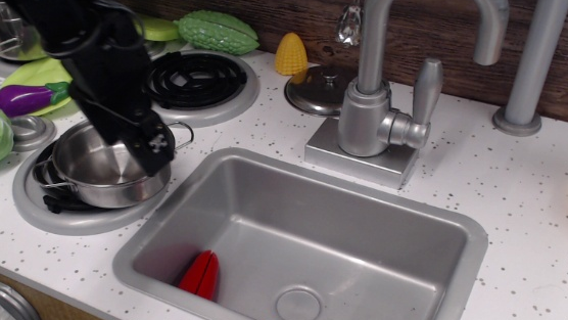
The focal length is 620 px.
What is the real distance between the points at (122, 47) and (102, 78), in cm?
2.3
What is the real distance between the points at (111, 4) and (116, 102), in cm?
5.9
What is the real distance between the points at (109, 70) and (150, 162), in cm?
6.7
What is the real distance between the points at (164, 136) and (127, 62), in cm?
5.3
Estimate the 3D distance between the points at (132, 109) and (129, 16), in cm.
5.7
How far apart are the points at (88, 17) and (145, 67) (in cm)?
5.1
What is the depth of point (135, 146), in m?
0.410
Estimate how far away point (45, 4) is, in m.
0.349
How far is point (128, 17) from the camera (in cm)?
38.5
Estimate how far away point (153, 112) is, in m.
0.408
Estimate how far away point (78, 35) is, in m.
0.369
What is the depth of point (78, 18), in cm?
36.1
